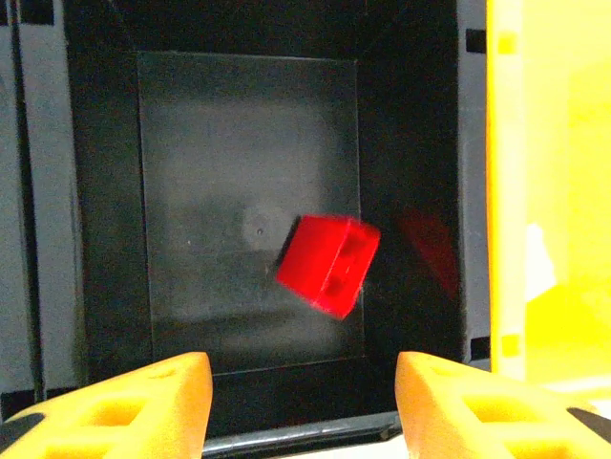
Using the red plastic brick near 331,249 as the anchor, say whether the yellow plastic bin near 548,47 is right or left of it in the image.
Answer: Right.
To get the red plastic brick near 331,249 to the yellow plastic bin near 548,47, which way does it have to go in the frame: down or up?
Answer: Up.
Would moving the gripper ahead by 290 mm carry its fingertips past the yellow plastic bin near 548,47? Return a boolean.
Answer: True
